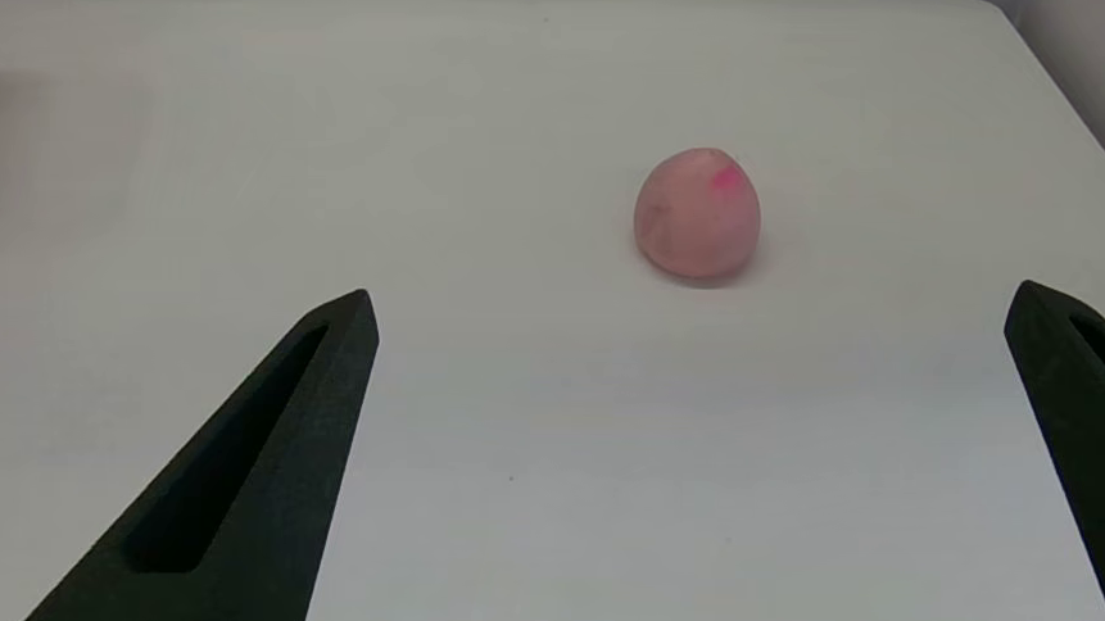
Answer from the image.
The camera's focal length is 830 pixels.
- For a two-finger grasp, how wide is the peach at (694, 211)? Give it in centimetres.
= 5.8
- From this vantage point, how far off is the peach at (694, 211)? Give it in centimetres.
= 37.1
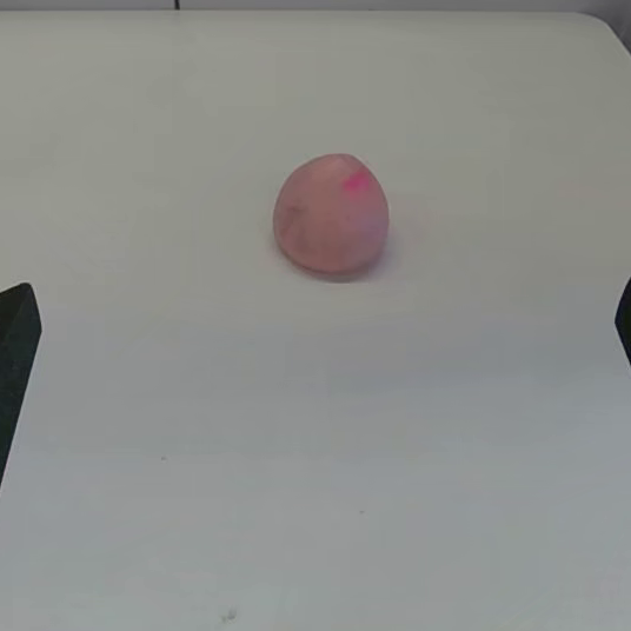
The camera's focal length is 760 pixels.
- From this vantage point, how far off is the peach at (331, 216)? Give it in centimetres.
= 37.2
